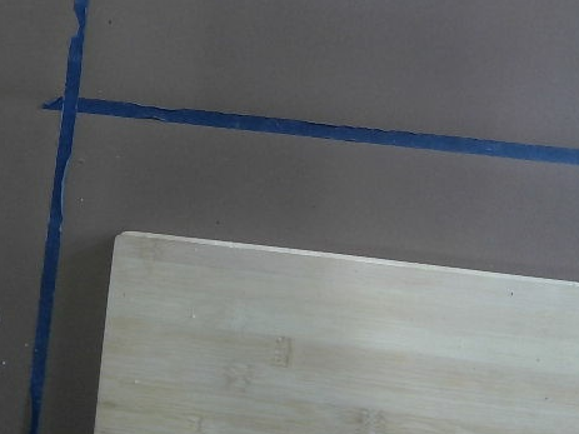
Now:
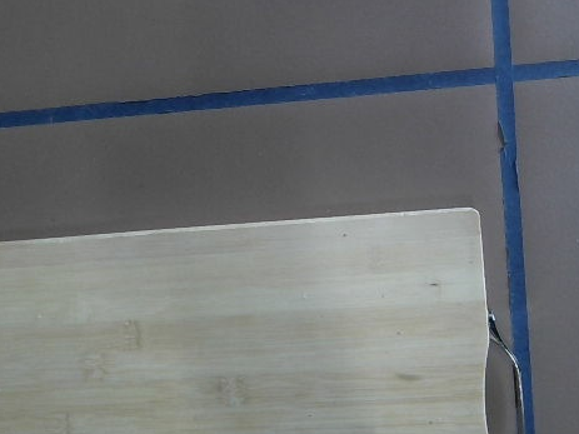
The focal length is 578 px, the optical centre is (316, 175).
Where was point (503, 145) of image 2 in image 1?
out of view
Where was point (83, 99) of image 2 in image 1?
[272, 112]
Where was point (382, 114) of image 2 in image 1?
[562, 183]
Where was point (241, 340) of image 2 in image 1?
[391, 377]
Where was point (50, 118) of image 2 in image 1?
[237, 124]
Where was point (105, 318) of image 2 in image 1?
[259, 330]
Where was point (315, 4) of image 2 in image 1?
[517, 67]
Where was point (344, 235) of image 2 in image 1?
[510, 293]
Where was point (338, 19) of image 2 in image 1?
[536, 85]
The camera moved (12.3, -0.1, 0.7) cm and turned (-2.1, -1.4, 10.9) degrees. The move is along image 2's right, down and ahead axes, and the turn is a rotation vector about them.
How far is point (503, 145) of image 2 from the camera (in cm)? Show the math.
In image 1: out of view, so can't triangulate
Estimated depth ≈ 35.7 cm
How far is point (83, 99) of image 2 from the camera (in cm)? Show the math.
In image 1: (272, 112)
Lens distortion: small
Without the rotation = (272, 112) rotated by (2.1, 1.4, -10.9) degrees = (273, 99)
Parallax in x = 273 - 83 = 190 px
Pixels from centre = 273 - 316 = -43 px
Depth = (focal length × move right - pixels from centre × move ahead) / parallax = (578 × 12.3 - (-43) × 0.7) / 190 = (7109.4 - (-30.1)) / 190 = 7139.5 / 190 = 37.6 cm
